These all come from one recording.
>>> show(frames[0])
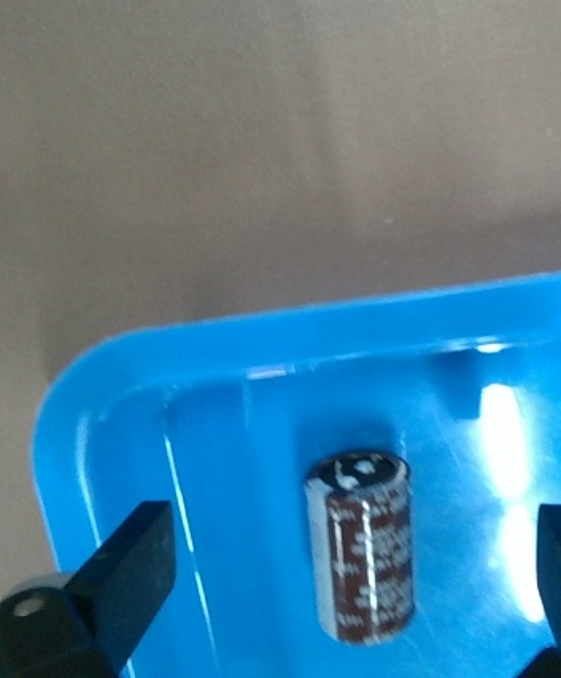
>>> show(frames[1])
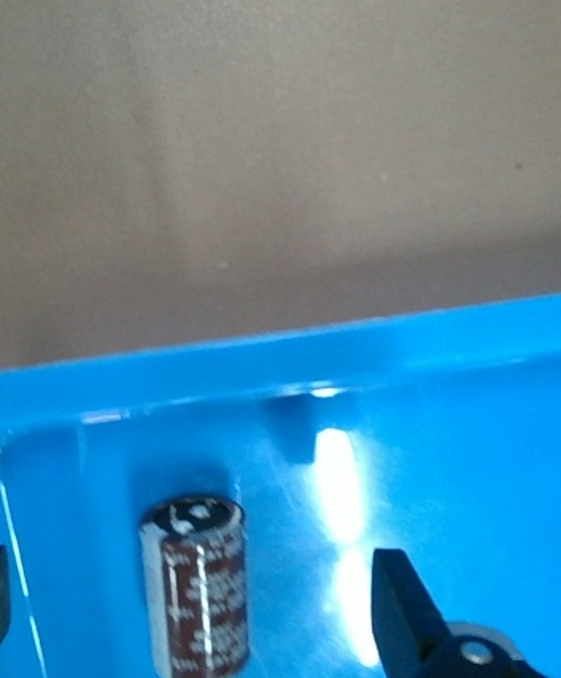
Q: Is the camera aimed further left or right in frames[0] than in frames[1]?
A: left
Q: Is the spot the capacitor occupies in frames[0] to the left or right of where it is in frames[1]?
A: right
